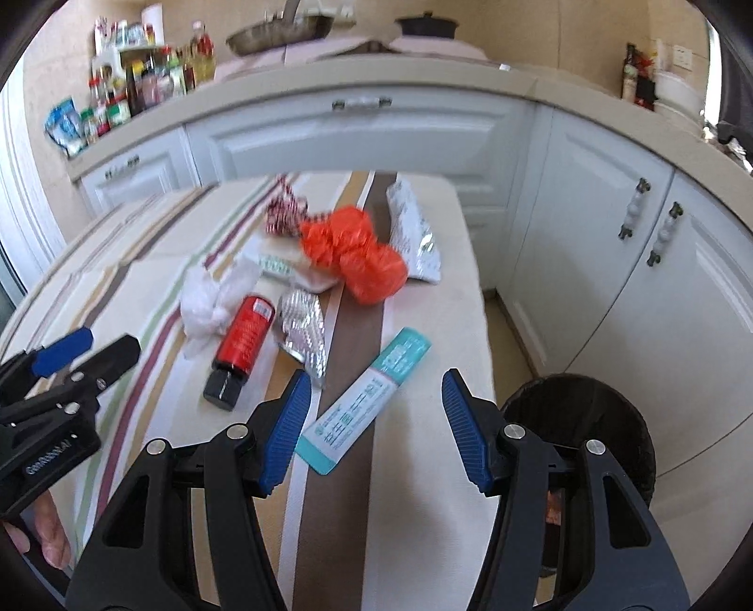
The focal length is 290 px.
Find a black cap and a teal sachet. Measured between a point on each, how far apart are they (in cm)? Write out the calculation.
Black cap: at (224, 388), depth: about 13.1 cm
Teal sachet: at (366, 400), depth: about 13.9 cm
Difference in the image plane: about 7.4 cm
Depth difference = 13.9 - 13.1 = 0.8 cm
Total distance = sqrt(difference in the image plane^2 + depth difference^2) = sqrt(7.4^2 + 0.8^2) = 7.4 cm
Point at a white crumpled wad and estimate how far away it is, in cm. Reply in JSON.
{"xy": [207, 301], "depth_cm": 15.5}
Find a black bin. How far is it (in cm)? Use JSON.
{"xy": [583, 433], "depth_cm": 32.6}
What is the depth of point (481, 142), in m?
0.574
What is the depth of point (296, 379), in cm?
10.8
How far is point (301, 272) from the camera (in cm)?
20.3
